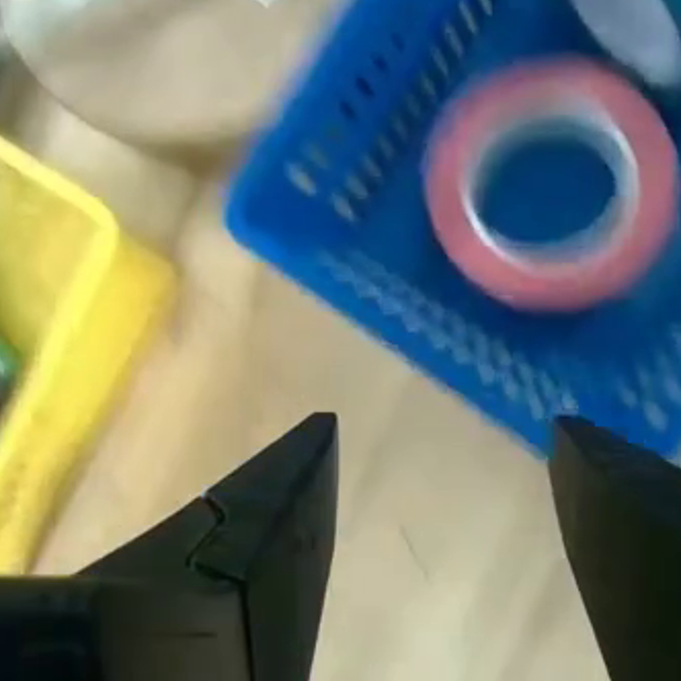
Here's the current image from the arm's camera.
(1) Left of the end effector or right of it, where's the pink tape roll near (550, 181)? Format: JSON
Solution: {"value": "right"}
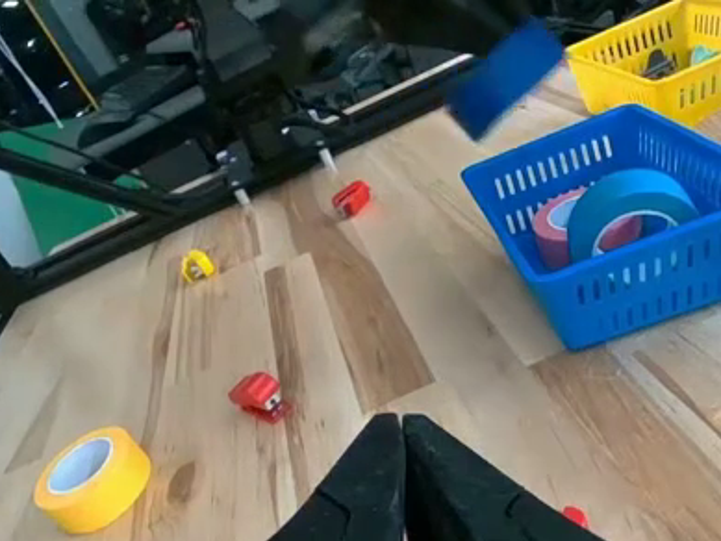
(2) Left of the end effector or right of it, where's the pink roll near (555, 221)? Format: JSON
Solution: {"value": "right"}
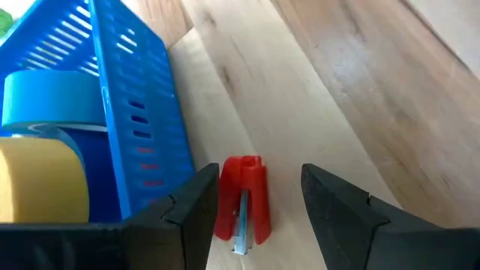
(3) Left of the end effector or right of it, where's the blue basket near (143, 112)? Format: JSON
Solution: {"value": "left"}
